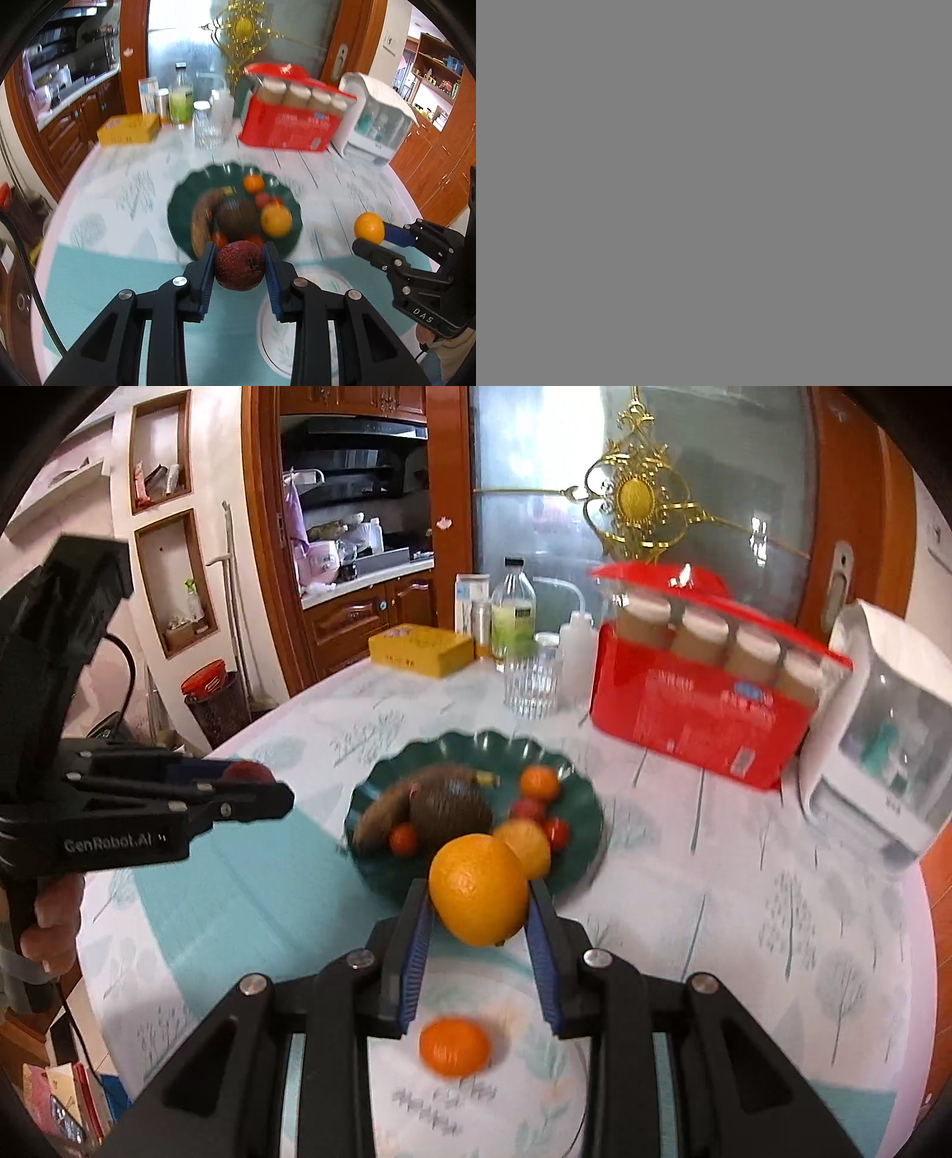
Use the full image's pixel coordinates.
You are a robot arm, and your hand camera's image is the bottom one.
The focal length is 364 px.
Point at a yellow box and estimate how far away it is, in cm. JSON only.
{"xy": [420, 648], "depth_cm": 57.7}
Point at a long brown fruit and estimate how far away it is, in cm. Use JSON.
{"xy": [381, 816], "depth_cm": 31.6}
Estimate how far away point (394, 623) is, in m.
1.598
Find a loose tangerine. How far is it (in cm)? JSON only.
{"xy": [454, 1046], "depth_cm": 18.3}
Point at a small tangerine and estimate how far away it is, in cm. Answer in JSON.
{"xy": [539, 782], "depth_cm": 34.9}
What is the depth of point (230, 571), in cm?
96.2
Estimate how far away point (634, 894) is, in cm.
29.5
